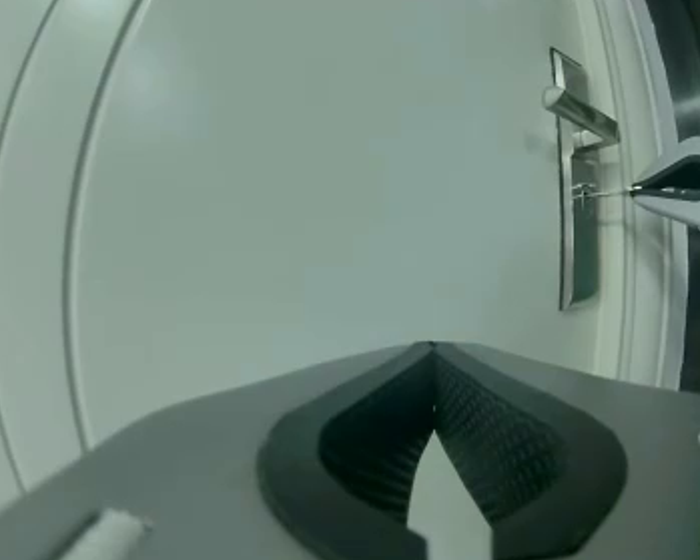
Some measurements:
> For this image, determine the depth of the spot at pixel (588,277). I need it in centimetres. Format: JSON
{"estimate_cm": 29.1}
> Taking 43 centimetres as the threshold, is the spot at pixel (378,259) beyond it from the camera? Format: JSON
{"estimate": false}
> Depth-wise, the spot at pixel (436,119) or the spot at pixel (604,207): which comes first? Format: JSON
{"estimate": "spot at pixel (436,119)"}
> Is the spot at pixel (249,105) further away from the camera than the spot at pixel (630,259)? Format: JSON
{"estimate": false}
> Say the depth of the spot at pixel (500,175). I need it in centimetres. Format: JSON
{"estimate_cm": 25.2}
> What distance separates the spot at pixel (604,207) from the spot at pixel (249,105), in centimetres? Format: JSON
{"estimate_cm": 40.2}
> What's the as-the-crow-flies distance from the spot at pixel (588,277) to the spot at pixel (630,259), in centimetres? Format: JSON
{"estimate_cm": 7.0}
